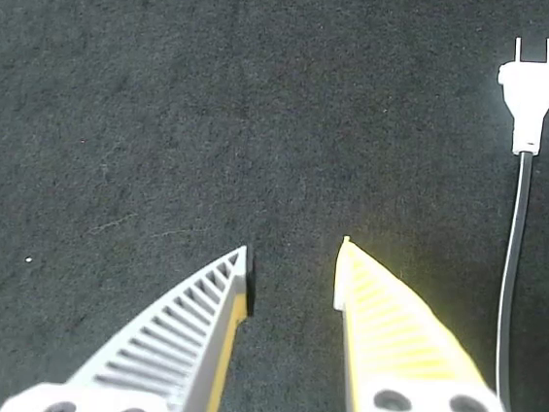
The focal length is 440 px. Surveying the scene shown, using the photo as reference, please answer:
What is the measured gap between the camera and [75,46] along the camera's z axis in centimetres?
23.0

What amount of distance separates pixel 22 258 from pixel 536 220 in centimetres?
21.7

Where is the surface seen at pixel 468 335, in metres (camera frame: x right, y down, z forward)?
(0.072, 0.048, 0.168)

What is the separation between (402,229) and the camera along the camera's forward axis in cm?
18.2

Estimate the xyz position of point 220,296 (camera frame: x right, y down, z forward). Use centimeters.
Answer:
(-1.3, 2.2, 10.9)

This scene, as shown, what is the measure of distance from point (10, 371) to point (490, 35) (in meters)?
0.256

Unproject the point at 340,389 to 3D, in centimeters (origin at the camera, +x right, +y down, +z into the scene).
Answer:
(2.4, 6.8, 16.7)

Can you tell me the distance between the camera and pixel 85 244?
0.196 meters

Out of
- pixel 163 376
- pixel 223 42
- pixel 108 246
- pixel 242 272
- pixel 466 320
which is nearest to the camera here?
pixel 163 376

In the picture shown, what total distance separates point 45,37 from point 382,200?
19.6 centimetres

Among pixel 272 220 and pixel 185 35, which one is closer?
pixel 272 220

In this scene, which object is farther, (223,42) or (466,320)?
(223,42)

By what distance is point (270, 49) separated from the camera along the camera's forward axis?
21.6cm

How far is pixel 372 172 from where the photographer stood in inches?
7.51

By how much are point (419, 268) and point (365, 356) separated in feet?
0.319

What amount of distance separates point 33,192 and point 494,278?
20.3cm

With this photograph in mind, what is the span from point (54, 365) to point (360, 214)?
0.139 m

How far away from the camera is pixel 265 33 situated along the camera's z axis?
0.720ft

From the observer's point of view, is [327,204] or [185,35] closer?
[327,204]

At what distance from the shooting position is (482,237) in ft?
0.582

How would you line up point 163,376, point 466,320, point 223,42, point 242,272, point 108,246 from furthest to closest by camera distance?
point 223,42 → point 108,246 → point 466,320 → point 242,272 → point 163,376

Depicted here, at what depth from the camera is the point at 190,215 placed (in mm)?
194

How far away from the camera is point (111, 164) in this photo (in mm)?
206
